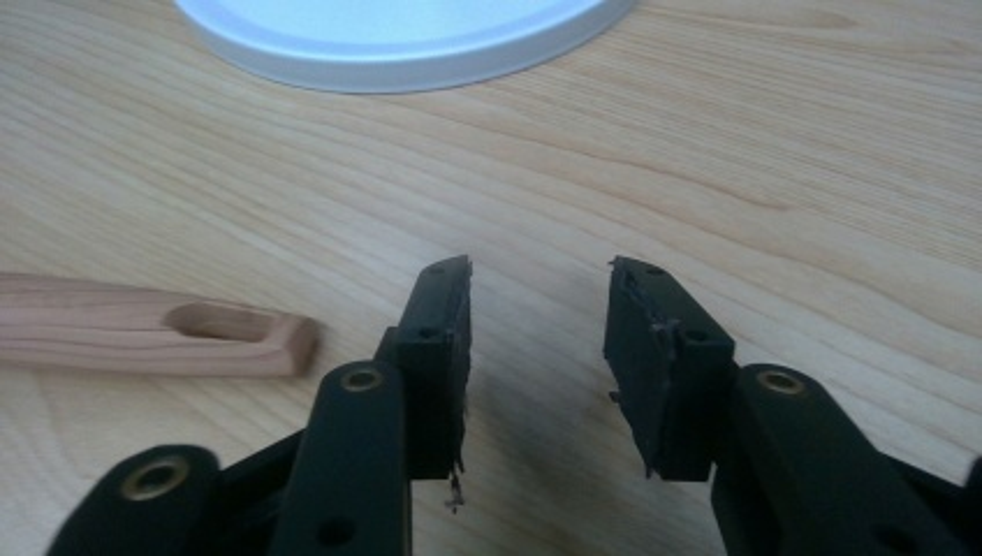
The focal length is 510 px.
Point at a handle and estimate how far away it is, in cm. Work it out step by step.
Position in the image: (79, 325)
Edges: (151, 372), (160, 292)
Apparent size = √((160 - 151)² + (372 - 292)²) = 81 px
Actual size ≈ 1.8 cm
Depth = focal length × actual size / apparent size = 510 × 1.8 / 81 = 11.3 cm
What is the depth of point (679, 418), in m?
0.074
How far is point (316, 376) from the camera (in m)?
0.120
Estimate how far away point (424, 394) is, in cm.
7.5
